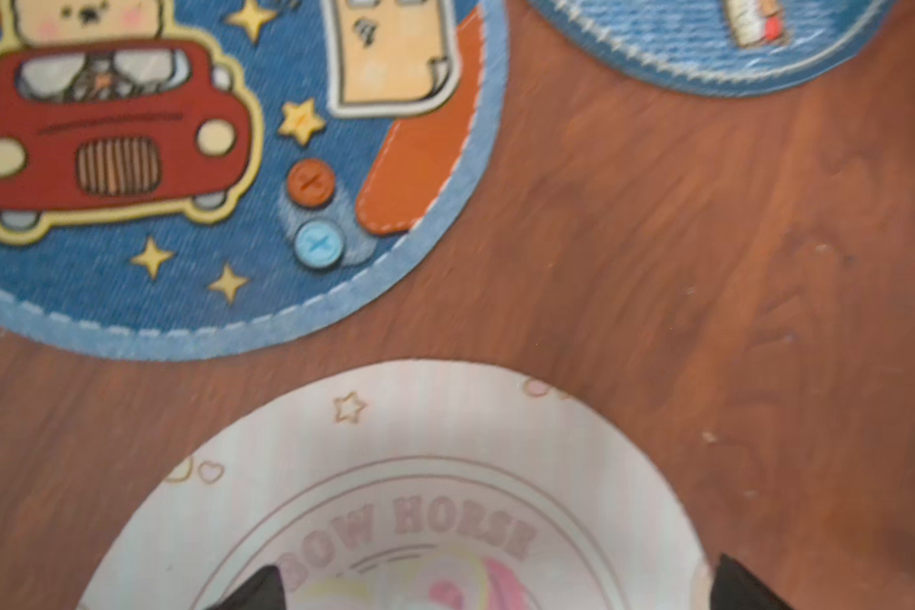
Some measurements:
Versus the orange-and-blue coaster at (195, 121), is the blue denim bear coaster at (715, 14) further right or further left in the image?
Right
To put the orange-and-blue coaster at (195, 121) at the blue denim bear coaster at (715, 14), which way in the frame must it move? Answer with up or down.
Up
